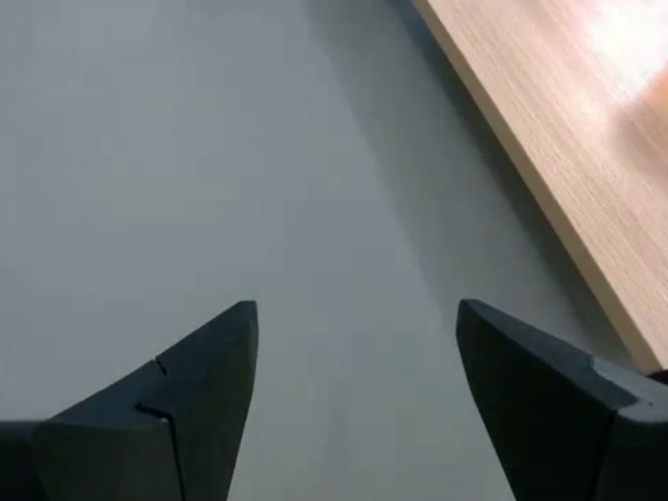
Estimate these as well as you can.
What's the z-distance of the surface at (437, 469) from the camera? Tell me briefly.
The camera is separated from the surface at (437, 469) by 198 millimetres.

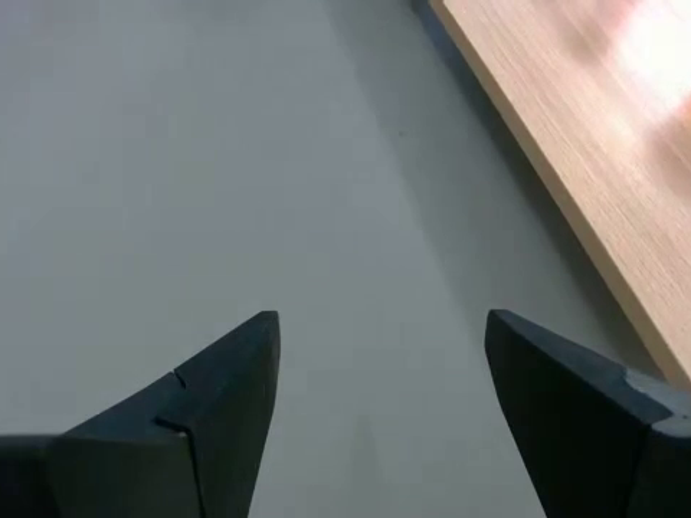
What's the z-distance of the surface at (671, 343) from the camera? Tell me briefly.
The camera is separated from the surface at (671, 343) by 184 millimetres.

